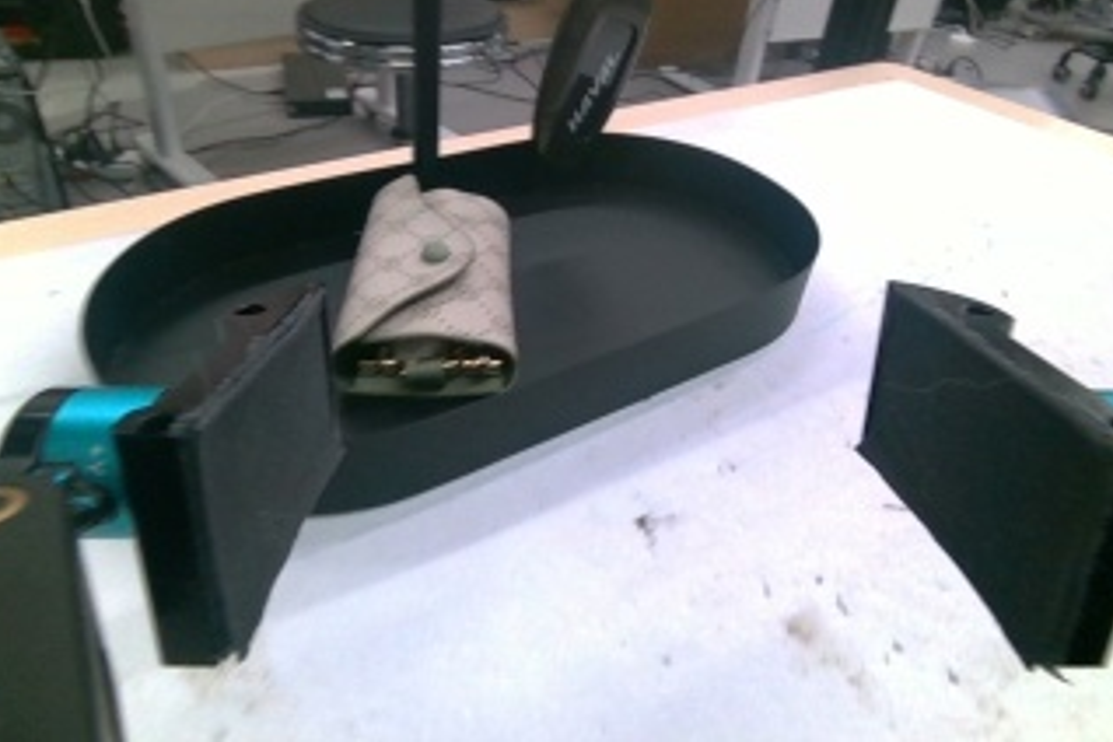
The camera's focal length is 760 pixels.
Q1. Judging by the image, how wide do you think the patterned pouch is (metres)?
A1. 0.057

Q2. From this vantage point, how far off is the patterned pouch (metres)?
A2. 0.250

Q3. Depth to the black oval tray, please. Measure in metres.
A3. 0.371

